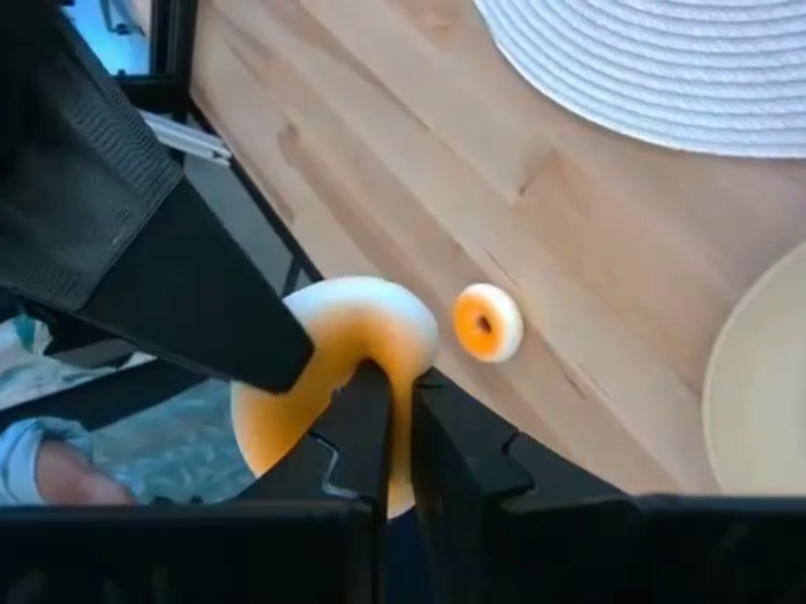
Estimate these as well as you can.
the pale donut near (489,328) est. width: 0.044 metres
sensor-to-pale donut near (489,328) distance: 0.337 metres
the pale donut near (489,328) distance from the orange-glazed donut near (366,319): 0.250 metres
